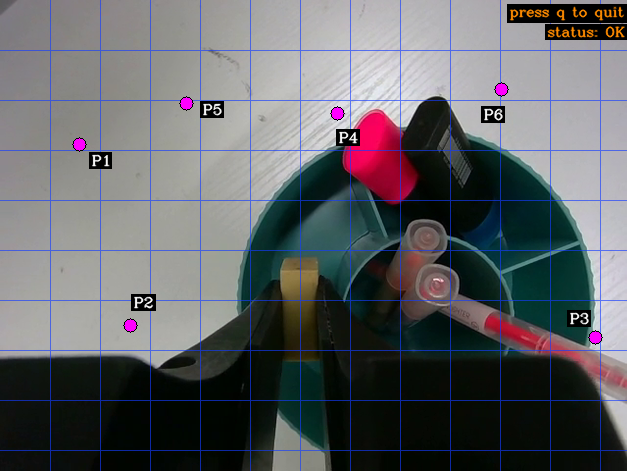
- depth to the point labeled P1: 27 centimetres
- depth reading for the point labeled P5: 26 centimetres
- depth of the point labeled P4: 26 centimetres
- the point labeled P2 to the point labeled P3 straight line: 32 centimetres
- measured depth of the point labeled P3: 25 centimetres
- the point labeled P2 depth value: 27 centimetres
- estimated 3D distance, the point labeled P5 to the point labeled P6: 21 centimetres
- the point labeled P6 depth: 25 centimetres
